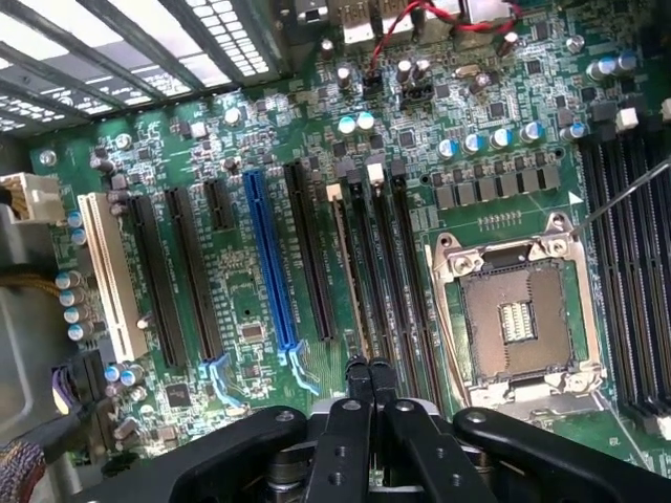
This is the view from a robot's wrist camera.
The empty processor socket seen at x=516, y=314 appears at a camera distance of 0.21 m.
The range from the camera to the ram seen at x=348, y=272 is 0.21 m.
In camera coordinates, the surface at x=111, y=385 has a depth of 0.21 m.
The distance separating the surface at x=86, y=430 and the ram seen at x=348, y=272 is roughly 0.13 m.
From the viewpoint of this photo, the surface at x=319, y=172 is 0.21 m away.
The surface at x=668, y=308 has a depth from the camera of 0.20 m.
